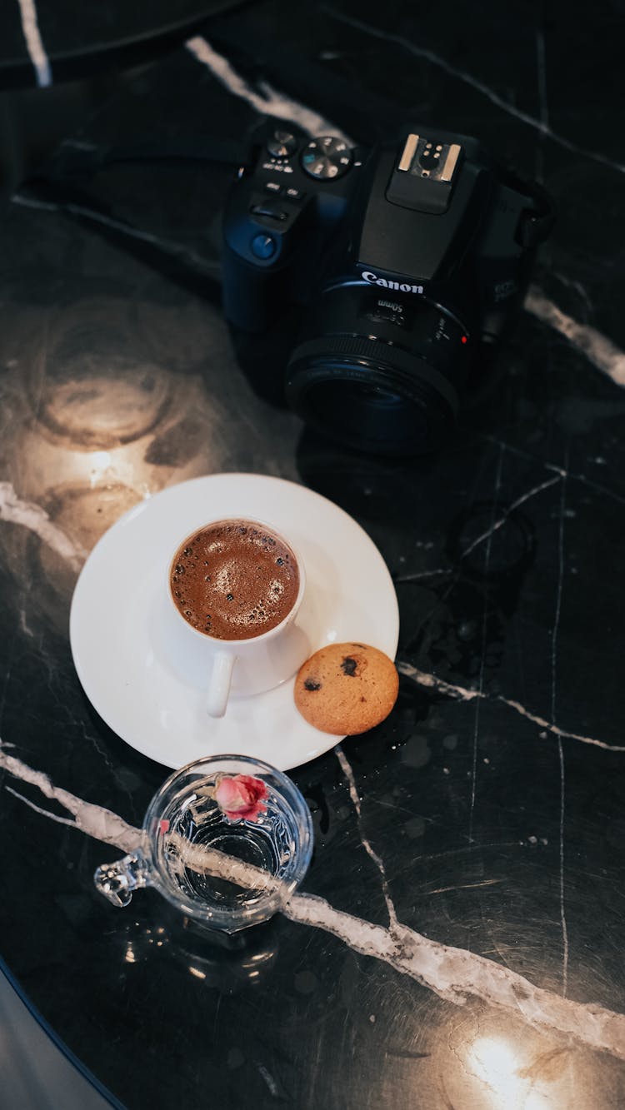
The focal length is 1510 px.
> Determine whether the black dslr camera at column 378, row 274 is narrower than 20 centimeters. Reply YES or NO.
YES
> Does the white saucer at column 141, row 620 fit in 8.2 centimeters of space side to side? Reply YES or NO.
NO
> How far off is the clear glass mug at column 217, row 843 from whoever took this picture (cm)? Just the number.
56.9
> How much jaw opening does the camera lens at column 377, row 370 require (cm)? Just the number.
6.6
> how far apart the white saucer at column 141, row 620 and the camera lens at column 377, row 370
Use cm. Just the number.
13.4
